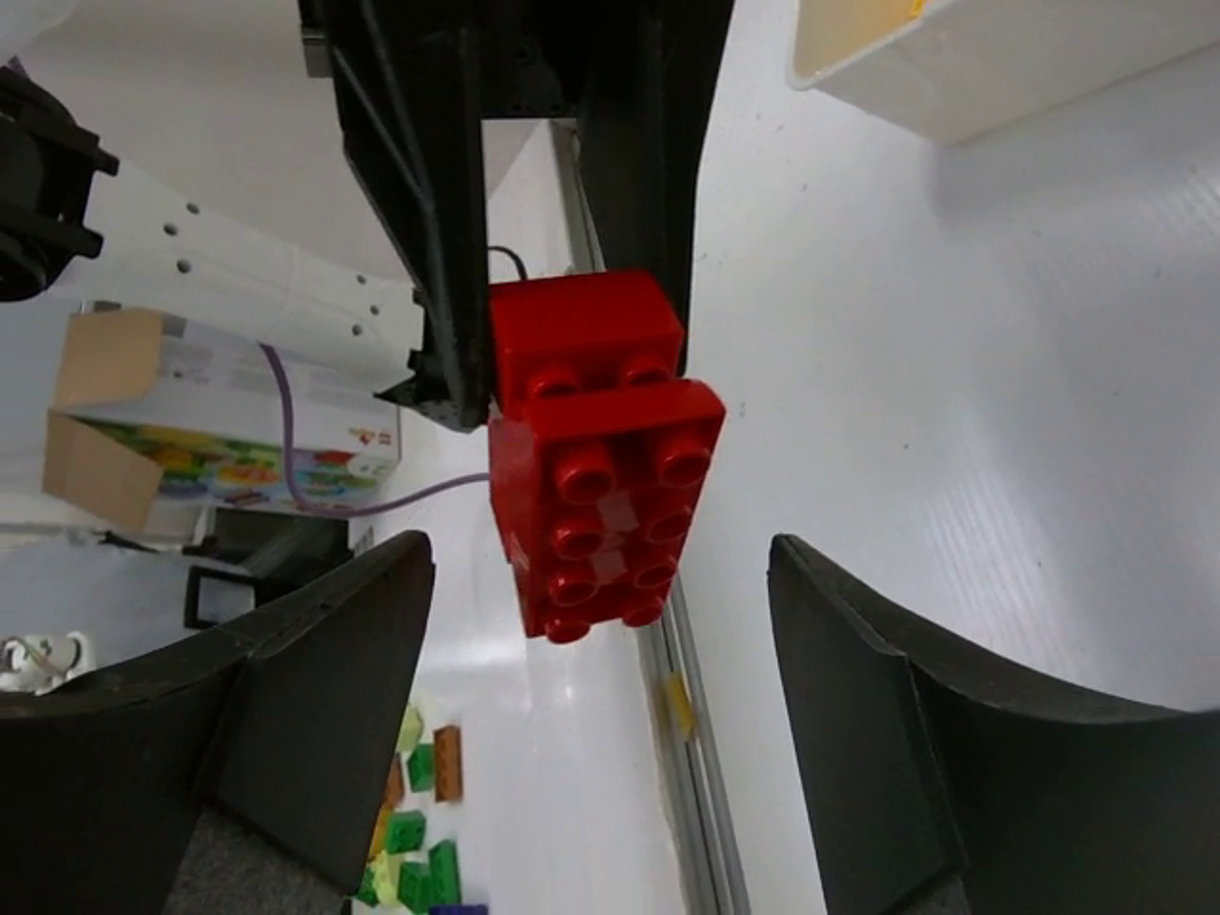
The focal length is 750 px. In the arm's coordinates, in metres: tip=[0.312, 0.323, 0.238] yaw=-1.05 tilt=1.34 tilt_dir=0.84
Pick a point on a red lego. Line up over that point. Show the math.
Red lego: pixel (603, 439)
Going straight down, the gripper lands at: (1080, 614)
Gap right in the image ~ 0.030 m (measured in the arm's xy plane; from this camera angle, the point appears left of the landing spot)
Gap up in the image ~ 0.010 m
Image right, in the arm's axes = (cos(yaw), sin(yaw)) = (cos(-1.05), sin(-1.05)) = (0.498, -0.867)
Image up, in the arm's axes = (-sin(yaw), cos(yaw)) = (0.867, 0.498)
Move = gap right * image right + gap up * image up = 0.030 * (0.498, -0.867) + 0.010 * (0.867, 0.498) = (0.024, -0.021) m
Goal = tip + move = (0.312, 0.323) + (0.024, -0.021) = (0.336, 0.302) m
Length of the move = sqrt(0.024**2 + (-0.021)**2) = 0.032 m
Lined up already (within 0.02 m)? 0.032 >= 0.02, so no
